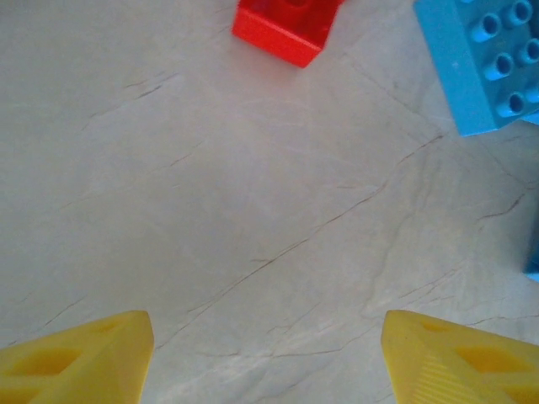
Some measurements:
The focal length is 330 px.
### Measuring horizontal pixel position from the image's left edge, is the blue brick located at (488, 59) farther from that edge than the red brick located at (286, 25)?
Yes

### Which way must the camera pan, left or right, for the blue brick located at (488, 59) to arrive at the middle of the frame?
Right

